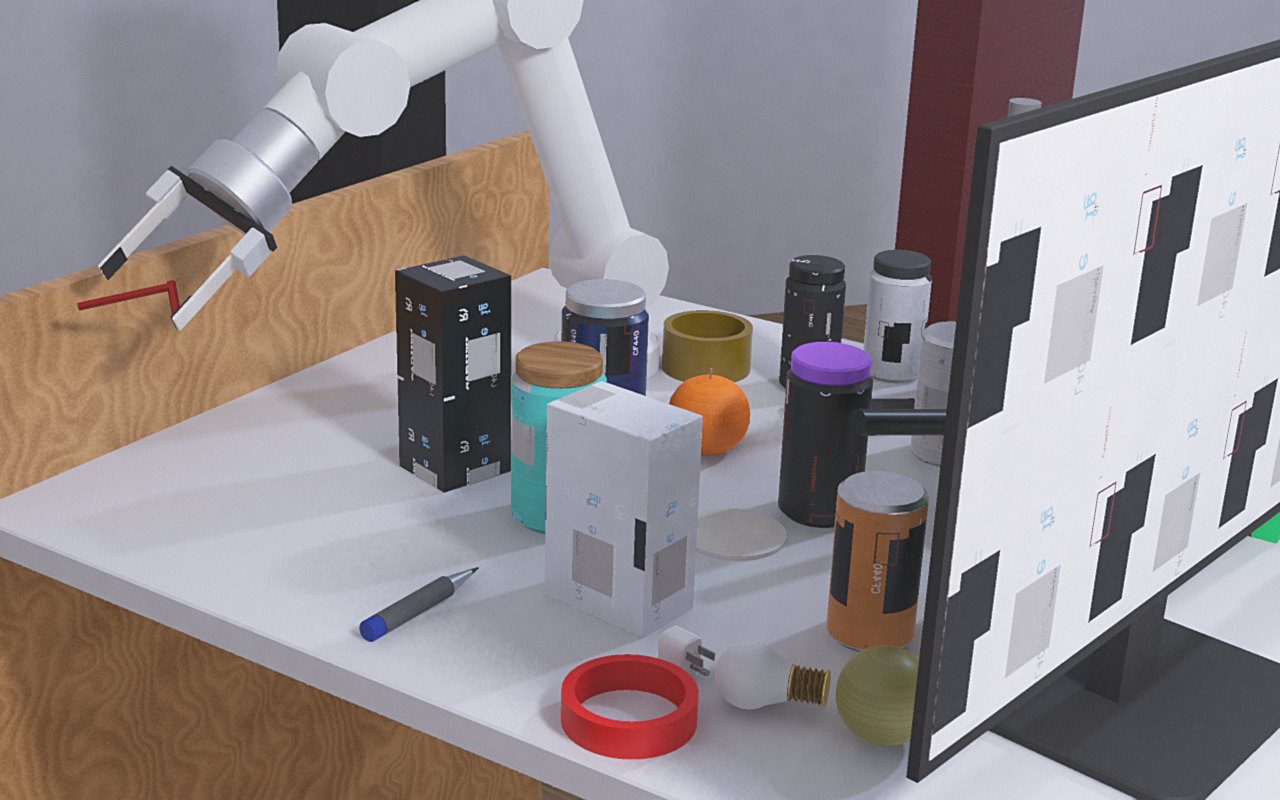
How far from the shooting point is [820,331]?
1.687 meters

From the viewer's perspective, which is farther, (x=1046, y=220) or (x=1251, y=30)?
(x=1251, y=30)

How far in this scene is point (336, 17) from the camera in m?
2.490

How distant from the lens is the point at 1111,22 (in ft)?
15.355

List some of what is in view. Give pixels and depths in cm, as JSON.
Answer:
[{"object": "box", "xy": [454, 371], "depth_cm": 145.3}, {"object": "coaster", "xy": [738, 534], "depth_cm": 142.5}]

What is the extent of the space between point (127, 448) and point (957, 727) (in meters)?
0.876

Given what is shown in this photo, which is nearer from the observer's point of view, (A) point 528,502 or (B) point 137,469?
(A) point 528,502

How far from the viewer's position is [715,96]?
4.354 meters

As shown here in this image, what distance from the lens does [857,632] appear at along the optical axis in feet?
4.114

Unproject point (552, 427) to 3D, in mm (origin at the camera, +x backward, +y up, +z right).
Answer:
(-1269, -20, -65)

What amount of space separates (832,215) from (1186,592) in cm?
330.3

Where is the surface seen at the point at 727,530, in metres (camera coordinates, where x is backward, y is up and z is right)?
(-1.431, -0.109, 0.073)

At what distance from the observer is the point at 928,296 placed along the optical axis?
1.737 m

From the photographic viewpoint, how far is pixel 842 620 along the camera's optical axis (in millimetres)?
1259

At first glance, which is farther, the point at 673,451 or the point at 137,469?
the point at 137,469

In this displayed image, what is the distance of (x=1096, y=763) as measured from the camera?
1123mm

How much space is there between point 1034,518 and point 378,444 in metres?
0.761

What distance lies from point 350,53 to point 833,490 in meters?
0.551
